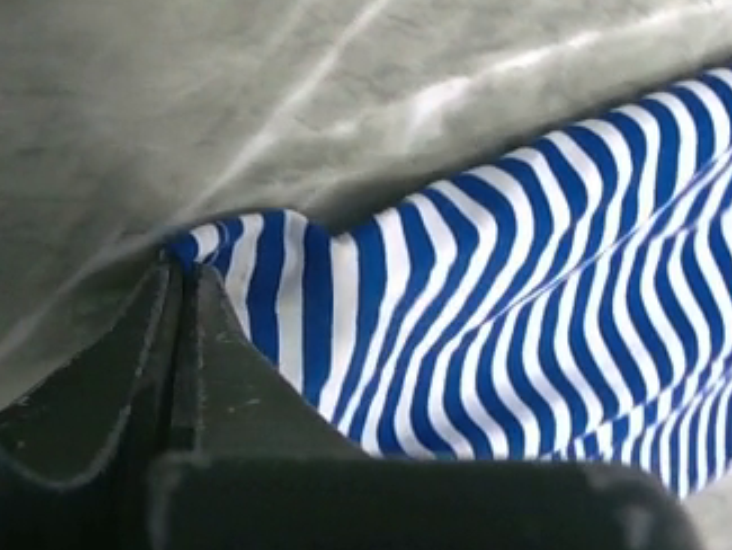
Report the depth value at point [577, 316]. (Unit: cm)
22.4
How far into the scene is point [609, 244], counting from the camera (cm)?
21.2
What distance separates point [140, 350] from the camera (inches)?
4.0
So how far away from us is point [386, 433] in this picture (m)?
0.201
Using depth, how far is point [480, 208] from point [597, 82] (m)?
0.038
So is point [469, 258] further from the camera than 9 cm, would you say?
yep
